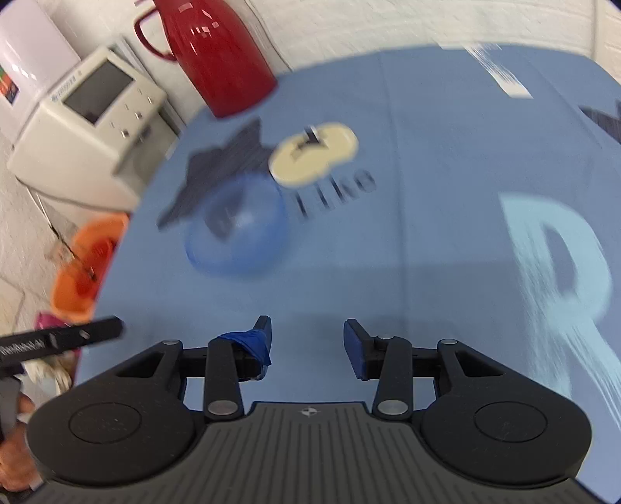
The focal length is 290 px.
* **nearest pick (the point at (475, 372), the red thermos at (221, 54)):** point at (475, 372)
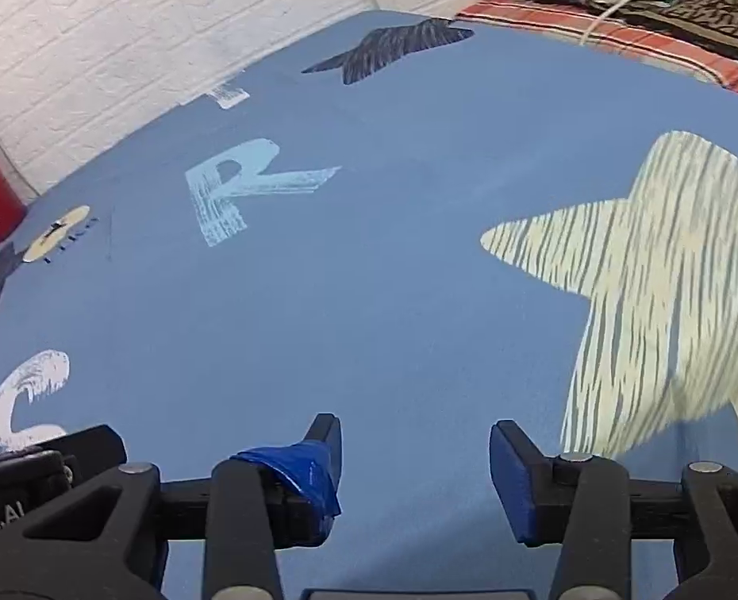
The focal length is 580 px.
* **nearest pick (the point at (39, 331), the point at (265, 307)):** point at (265, 307)
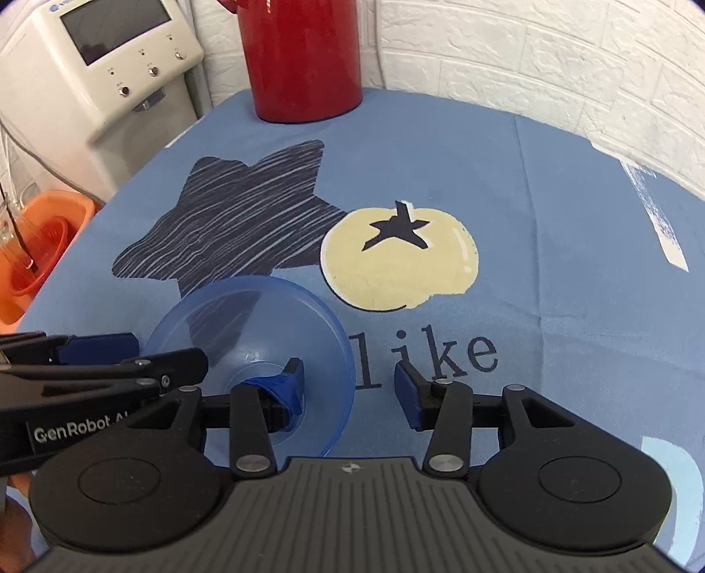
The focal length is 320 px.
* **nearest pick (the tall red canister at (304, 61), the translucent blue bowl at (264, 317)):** translucent blue bowl
